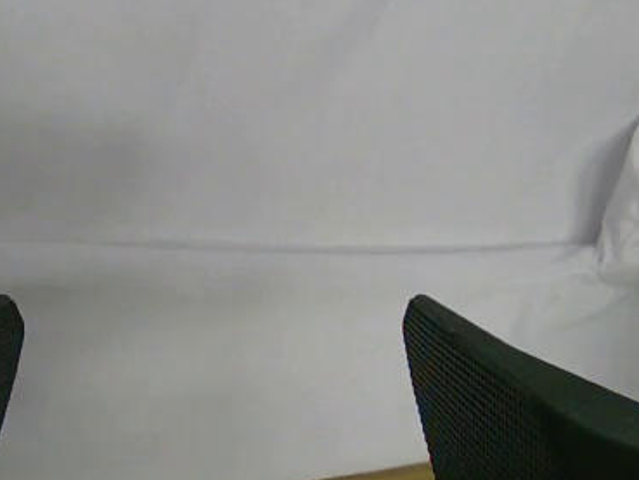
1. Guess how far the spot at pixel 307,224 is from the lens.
Its depth is about 9 in.
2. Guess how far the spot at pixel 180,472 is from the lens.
Its depth is about 9 in.
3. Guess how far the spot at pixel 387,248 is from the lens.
Its depth is about 10 in.
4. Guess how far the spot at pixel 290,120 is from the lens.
Its depth is about 9 in.
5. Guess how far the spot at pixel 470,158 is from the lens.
Its depth is about 11 in.
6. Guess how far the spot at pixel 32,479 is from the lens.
Its depth is about 8 in.
